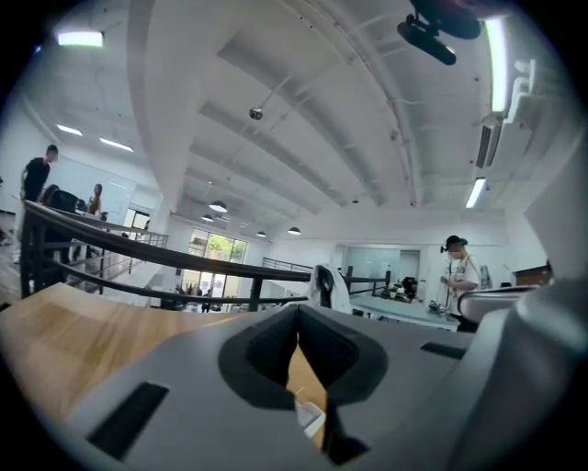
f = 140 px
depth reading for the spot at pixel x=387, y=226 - 3.92 m
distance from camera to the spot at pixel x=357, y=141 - 2.25 m
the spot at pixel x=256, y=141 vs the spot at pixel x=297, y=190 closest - The spot at pixel x=256, y=141
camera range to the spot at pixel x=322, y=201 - 5.09 m
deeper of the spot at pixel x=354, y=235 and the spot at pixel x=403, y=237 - The spot at pixel x=354, y=235
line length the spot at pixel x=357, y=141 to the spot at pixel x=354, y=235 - 3.08 m
